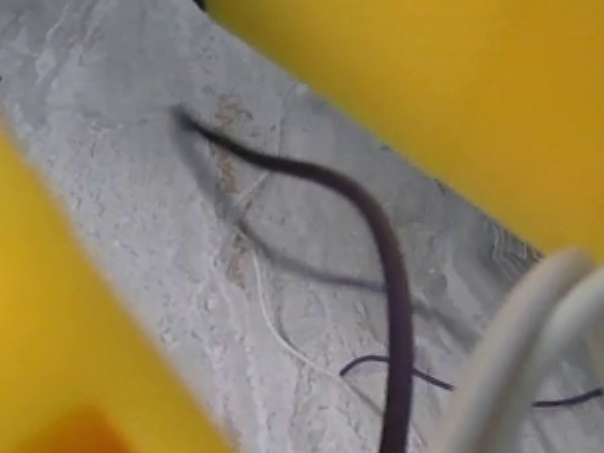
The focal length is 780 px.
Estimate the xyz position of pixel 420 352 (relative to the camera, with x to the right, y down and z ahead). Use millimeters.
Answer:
(41, 44, 265)

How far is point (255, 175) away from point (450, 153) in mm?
278

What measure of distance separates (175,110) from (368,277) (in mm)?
153

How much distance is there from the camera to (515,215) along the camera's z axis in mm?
67

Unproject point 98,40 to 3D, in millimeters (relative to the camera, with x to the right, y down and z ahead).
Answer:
(-115, -104, 455)

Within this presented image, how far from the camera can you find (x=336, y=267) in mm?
300

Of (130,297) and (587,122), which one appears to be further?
(130,297)

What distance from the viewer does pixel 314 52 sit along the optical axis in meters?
0.079

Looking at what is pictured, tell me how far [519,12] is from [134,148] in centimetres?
34.0

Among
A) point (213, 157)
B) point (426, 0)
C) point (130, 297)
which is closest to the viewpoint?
point (426, 0)

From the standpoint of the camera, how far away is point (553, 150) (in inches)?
2.31

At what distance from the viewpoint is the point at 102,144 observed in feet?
1.270

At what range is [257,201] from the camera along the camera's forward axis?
335 millimetres

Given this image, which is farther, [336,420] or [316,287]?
[316,287]

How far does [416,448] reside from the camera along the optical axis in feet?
0.789

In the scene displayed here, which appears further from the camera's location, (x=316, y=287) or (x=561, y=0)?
(x=316, y=287)

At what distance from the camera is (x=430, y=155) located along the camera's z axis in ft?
0.240

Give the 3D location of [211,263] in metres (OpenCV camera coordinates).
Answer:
(-0.036, 0.015, 0.316)

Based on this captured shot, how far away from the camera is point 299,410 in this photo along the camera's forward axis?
0.259 m

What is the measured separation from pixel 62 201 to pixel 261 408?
0.158 m

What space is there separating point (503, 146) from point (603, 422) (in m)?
0.198

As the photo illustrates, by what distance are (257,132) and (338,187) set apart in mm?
63

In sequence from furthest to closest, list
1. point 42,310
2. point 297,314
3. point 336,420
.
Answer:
point 297,314 → point 336,420 → point 42,310
